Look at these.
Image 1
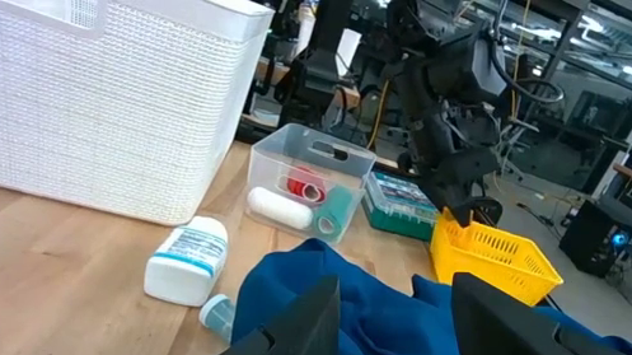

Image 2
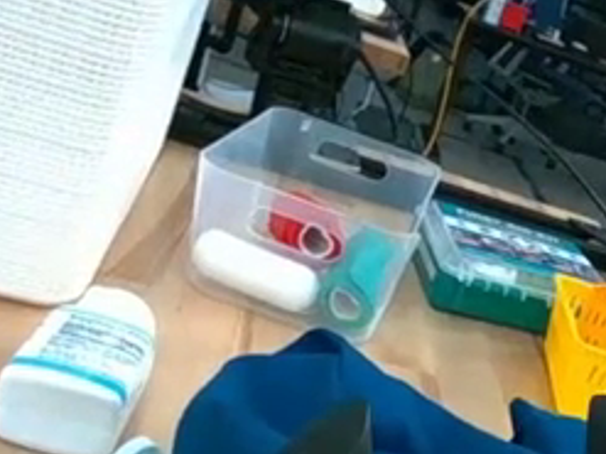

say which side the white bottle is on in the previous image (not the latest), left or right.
left
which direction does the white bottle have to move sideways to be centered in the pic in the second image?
right
